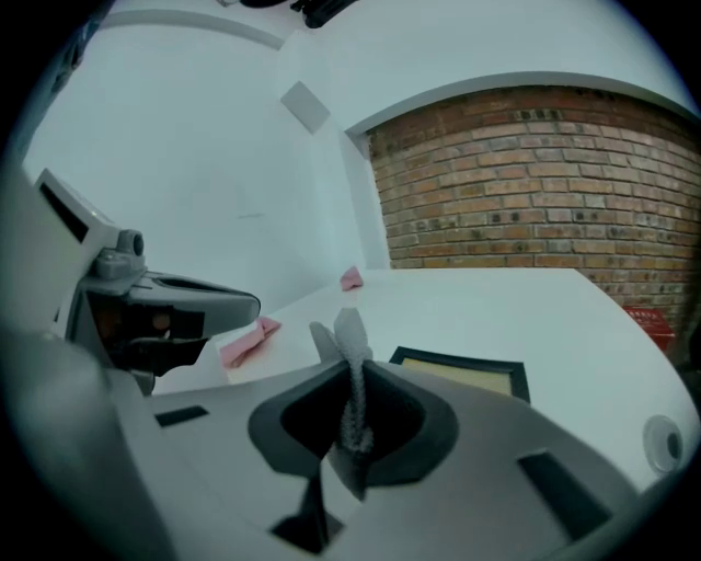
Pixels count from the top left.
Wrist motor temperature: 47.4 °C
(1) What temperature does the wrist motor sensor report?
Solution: 47.4 °C
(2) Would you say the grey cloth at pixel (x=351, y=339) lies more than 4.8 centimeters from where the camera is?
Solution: yes
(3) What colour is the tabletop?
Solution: White
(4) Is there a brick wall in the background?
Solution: Yes
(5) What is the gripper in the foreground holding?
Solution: A grey cloth
